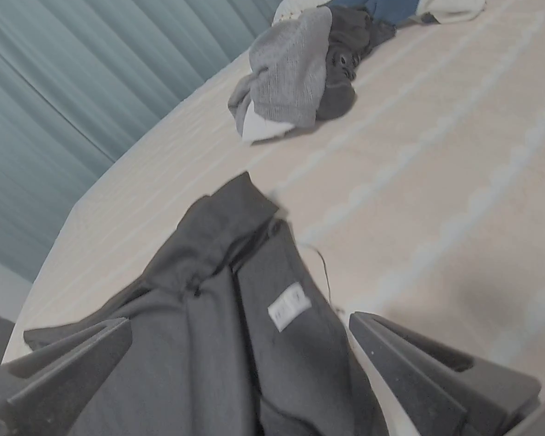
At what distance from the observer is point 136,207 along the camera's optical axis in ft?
1.502

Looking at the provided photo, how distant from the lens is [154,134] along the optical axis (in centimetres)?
89.4

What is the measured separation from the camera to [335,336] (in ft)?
0.480

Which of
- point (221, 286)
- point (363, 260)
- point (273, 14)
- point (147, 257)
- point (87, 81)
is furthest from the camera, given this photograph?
point (273, 14)

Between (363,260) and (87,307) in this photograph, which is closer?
(363,260)

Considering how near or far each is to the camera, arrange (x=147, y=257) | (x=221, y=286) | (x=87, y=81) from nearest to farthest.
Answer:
1. (x=221, y=286)
2. (x=147, y=257)
3. (x=87, y=81)

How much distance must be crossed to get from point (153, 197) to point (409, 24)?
599 mm

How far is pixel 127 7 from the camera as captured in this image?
84.2 cm

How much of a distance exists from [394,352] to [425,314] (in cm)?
8.3

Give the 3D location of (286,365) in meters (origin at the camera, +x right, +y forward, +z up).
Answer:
(0.012, 0.149, -0.099)

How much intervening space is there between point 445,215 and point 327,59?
25.8 cm

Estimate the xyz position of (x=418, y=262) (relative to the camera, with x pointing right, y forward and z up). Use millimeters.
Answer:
(97, 149, -30)

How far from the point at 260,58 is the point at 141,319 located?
378mm

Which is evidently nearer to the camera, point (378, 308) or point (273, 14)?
point (378, 308)

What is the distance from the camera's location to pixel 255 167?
12.09 inches

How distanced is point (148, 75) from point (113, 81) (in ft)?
0.691

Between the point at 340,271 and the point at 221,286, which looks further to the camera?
the point at 221,286

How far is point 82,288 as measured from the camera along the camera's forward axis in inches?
14.87

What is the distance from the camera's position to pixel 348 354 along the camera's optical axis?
0.444 ft

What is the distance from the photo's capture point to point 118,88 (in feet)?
3.551

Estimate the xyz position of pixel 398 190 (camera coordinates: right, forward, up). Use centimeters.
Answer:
(10.3, 18.6, 2.1)

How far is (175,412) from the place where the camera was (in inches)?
6.03

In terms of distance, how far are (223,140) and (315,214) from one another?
0.275 meters
